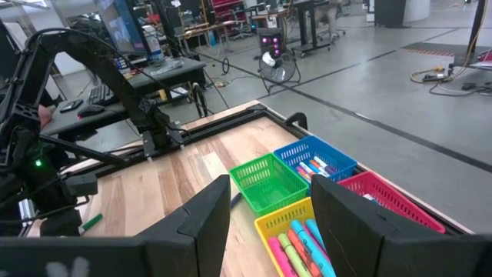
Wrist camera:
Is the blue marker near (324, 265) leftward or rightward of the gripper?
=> right
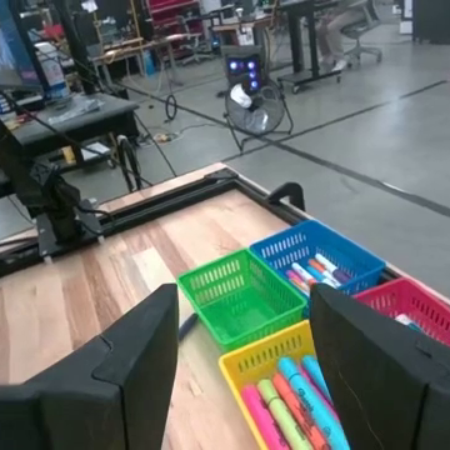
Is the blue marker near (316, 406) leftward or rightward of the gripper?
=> right
